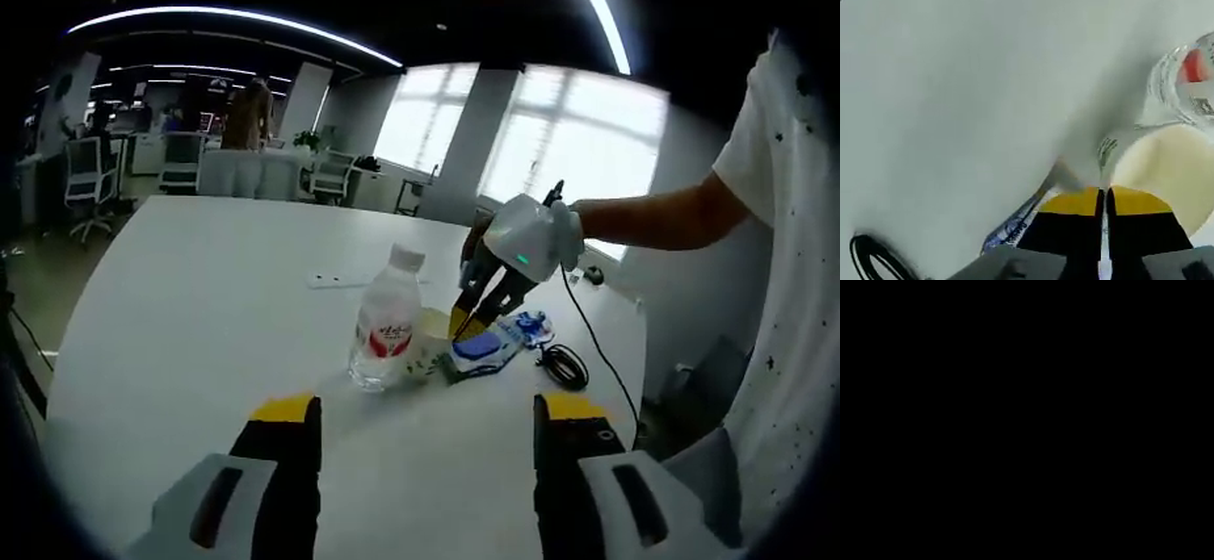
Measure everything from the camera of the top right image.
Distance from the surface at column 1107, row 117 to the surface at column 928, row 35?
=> Just about 164 mm.
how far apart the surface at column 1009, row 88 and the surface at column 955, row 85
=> I'd say 46 mm.
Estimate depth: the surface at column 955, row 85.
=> Looks like 195 mm.
